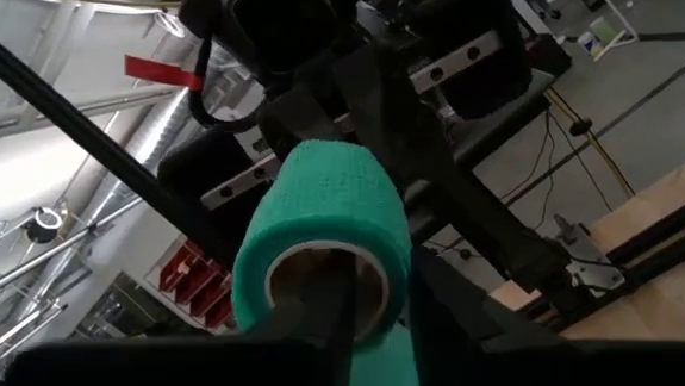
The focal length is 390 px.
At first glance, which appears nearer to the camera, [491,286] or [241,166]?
[241,166]

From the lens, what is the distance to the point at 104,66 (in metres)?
3.24

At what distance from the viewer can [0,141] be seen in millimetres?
2958

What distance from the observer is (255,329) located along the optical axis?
0.06m

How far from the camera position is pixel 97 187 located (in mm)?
4255

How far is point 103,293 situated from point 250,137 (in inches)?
215.09

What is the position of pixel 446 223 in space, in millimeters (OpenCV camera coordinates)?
(277, 81, 1028)

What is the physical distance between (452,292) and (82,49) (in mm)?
3640

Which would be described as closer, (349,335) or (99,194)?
(349,335)

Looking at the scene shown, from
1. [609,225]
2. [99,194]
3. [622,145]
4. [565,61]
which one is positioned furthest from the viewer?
[99,194]

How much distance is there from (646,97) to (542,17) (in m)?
1.75

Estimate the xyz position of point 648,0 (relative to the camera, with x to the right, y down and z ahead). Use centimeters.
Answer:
(243.9, -153.3, 304.9)

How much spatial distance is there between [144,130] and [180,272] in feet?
5.74

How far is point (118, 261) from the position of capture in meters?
4.65

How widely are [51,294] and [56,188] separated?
56.98 inches

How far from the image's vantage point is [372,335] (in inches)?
3.79

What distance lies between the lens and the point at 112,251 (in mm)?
4633

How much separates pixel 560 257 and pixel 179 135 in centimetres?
461.2

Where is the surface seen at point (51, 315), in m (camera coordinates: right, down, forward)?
(-3.480, 1.462, 4.530)

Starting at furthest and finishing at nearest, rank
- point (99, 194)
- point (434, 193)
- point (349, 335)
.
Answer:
point (99, 194)
point (434, 193)
point (349, 335)

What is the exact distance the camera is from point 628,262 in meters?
0.61

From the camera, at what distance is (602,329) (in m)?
0.57

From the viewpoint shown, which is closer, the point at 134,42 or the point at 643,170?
the point at 643,170
